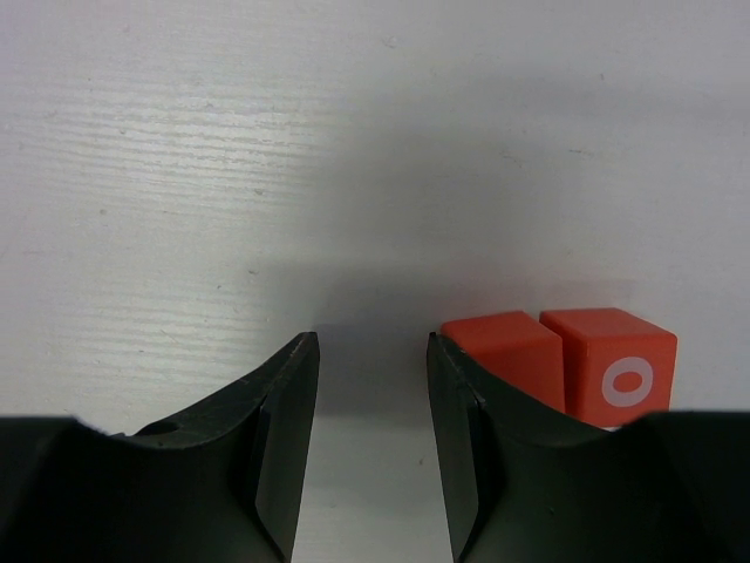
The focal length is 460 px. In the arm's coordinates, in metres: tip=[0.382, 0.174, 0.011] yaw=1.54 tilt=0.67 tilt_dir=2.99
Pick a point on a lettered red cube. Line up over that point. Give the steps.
Lettered red cube: at (621, 357)
Spot straight below the gripper: (369, 337)
Offset right in the image ≈ 0.071 m
Offset up in the image ≈ 0.001 m
Image right, in the arm's axes = (cos(yaw), sin(yaw)) = (cos(1.54), sin(1.54)) = (0.031, 1.000)
Image up, in the arm's axes = (-sin(yaw), cos(yaw)) = (-1.000, 0.031)
Move = offset right × image right + offset up × image up = 0.071 × (0.031, 1.000) + 0.001 × (-1.000, 0.031) = (0.001, 0.071) m
Goal = tip + move = (0.382, 0.174) + (0.001, 0.071) = (0.383, 0.245) m
Distance to move = √(0.001² + 0.071²) = 0.071 m
Lined up before moving (within 0.02 m)? 0.071 ≥ 0.02, so no
